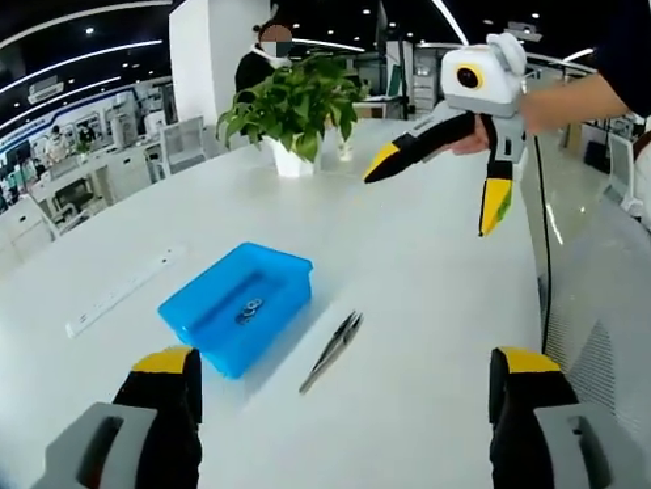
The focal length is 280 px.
nearer of the container at pixel (239, 303) and point (495, 66) ... Point (495, 66)
distance from camera to point (339, 123) ... 65.5 cm
point (485, 20) depth value ... 325.6 cm
point (207, 422) depth from viewpoint ... 21.0 cm
point (167, 184) z-depth ... 88.8 cm
farther from viewpoint point (495, 310) vs point (305, 421) ... Point (495, 310)
point (305, 421) to the container at pixel (239, 303) dist ... 18.8 cm
